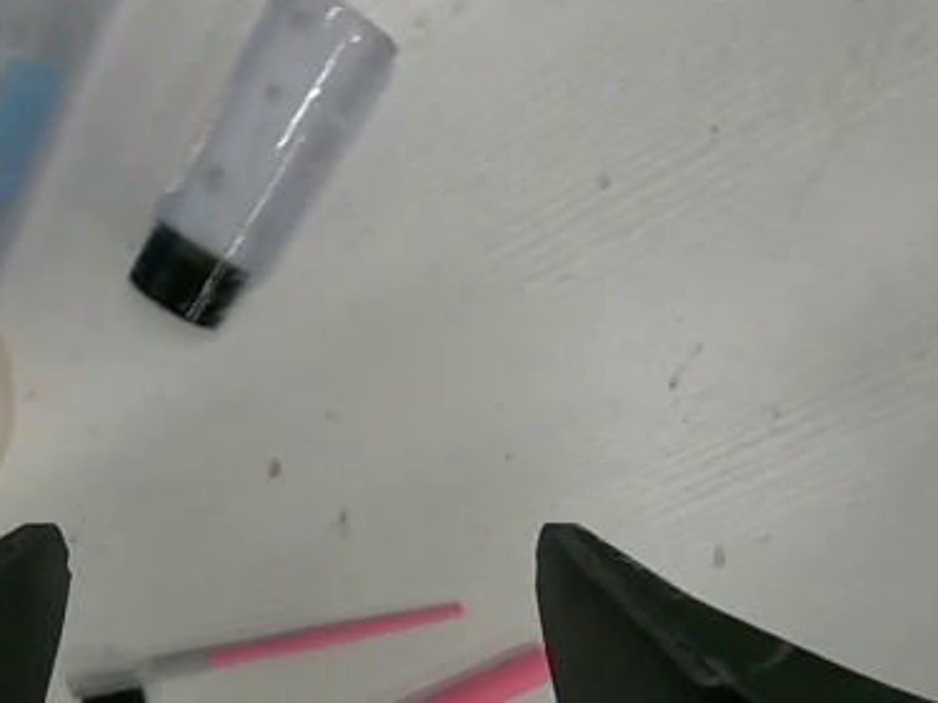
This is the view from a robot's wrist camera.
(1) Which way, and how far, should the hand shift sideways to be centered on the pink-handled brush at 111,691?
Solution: My estimate is 6.8cm to the left.
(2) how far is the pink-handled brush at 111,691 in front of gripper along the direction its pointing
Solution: 5.9cm or so.
